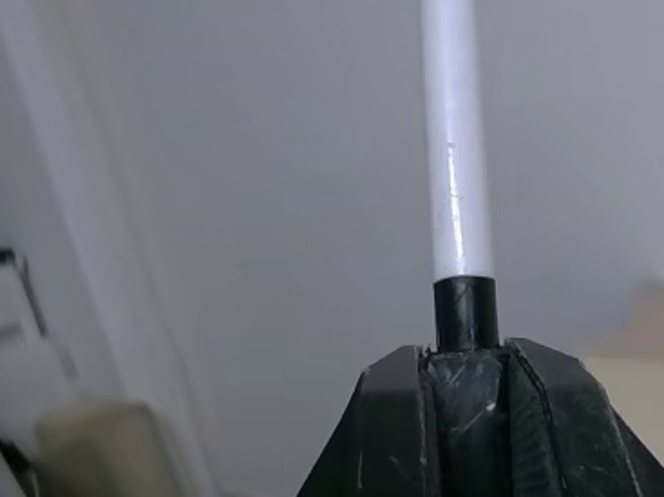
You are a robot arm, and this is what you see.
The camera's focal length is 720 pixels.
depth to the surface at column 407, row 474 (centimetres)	6.5
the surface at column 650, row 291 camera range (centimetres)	64.4
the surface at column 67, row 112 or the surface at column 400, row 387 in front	surface at column 400, row 387
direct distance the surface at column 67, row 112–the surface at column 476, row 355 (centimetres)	126.8
